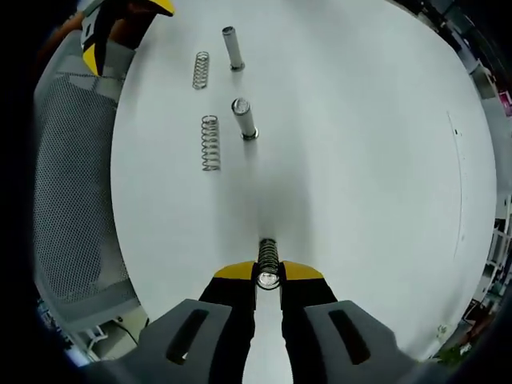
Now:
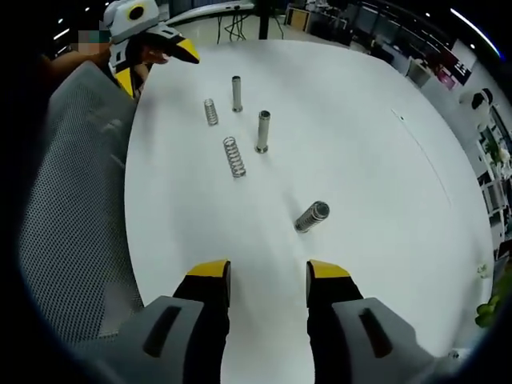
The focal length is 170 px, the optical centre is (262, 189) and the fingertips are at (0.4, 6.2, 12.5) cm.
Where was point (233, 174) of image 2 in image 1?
[203, 165]
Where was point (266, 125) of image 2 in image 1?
[248, 117]
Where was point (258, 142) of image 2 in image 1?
[243, 128]
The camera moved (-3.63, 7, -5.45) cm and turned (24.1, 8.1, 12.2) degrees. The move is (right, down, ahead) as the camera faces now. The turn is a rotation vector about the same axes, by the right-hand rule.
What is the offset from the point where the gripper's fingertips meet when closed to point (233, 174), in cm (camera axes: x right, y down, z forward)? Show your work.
Same point in image 1: (203, 165)
Lens distortion: small
Corrected for the turn = (203, 165) rotated by (-24.1, -8.1, -12.2) degrees = (175, 256)
Shift in y = 256 - 174 = 82 px
Pixels from centre = 256 - 189 = 67 px
Depth = (focal length × move down - pixels from centre × move ahead) / shift = (170 × 7 - 67 × (-5.45)) / 82 = (1190 - (-365.15)) / 82 = 1555.15 / 82 = 19.0 cm
Right of the camera = (x - centre x) × depth / focal length = (233 - 262) × 19.0 / 170 = -3.2 cm
Down from the camera = (y - centre y) × depth / focal length = (174 - 189) × 19.0 / 170 = -1.7 cm
From the fingertips = (right, down, depth) - fingertips = (-3.2, -1.7, 19.0) - (0.4, 6.2, 12.5) = (-3.6, -7.9, 6.5) cm
Between the fingers? no
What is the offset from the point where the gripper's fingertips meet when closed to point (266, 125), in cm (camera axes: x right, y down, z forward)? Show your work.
Same point in image 1: (248, 117)
Lens distortion: small
Corrected for the turn = (248, 117) rotated by (-24.1, -8.1, -12.2) degrees = (218, 198)
Shift in y = 198 - 125 = 73 px
Pixels from centre = 198 - 189 = 9 px
Depth = (focal length × move down - pixels from centre × move ahead) / shift = (170 × 7 - 9 × (-5.45)) / 73 = (1190 - (-49.05)) / 73 = 1239.05 / 73 = 17.0 cm
Right of the camera ≈ 0.4 cm
Down from the camera ≈ -6.8 cm
From the fingertips = (right, down, depth) - fingertips = (0.4, -6.8, 17.0) - (0.4, 6.2, 12.5) = (0.0, -13.0, 4.5) cm
Between the fingers? no
